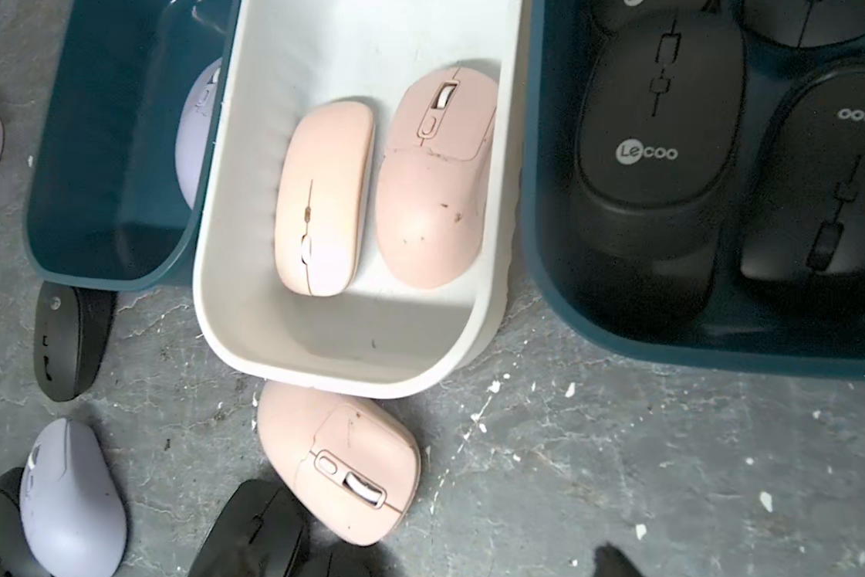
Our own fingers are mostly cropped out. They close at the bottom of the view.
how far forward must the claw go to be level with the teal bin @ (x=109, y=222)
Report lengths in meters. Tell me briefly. About 0.293 meters along the axis.
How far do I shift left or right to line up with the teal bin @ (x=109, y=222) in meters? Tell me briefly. Looks like 0.238 meters left.
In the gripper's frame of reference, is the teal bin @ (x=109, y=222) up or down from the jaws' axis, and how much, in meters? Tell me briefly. Move the gripper 0.052 meters down.
